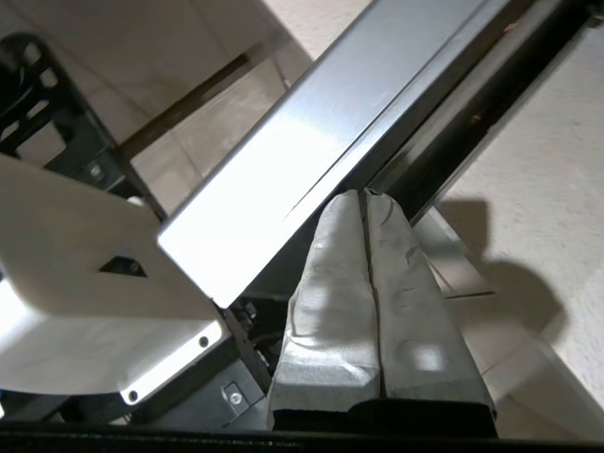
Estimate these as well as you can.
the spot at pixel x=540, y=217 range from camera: 36.0 cm
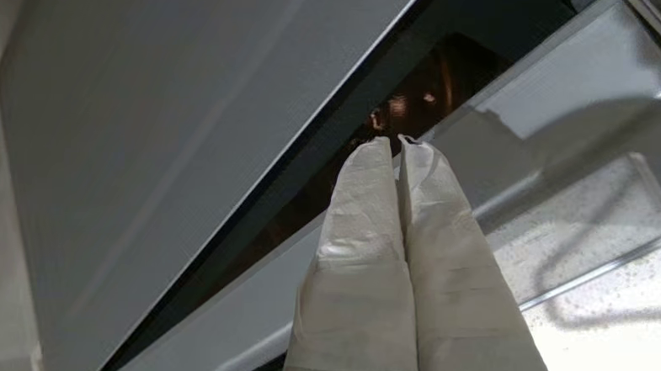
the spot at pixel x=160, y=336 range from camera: 25.6 cm
